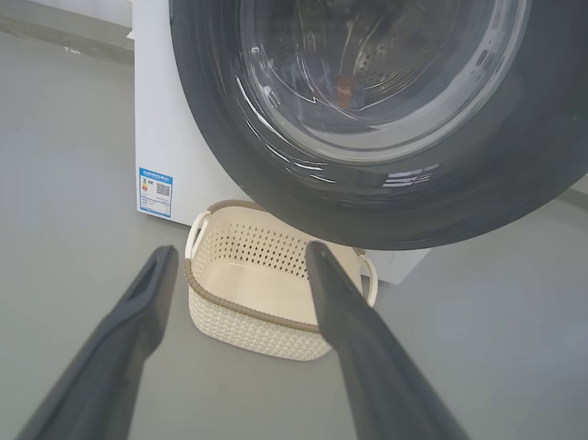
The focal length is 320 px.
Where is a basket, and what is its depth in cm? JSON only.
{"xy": [250, 322], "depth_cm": 41.1}
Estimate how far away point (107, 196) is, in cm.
67.0
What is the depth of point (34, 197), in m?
0.622
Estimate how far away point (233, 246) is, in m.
0.605
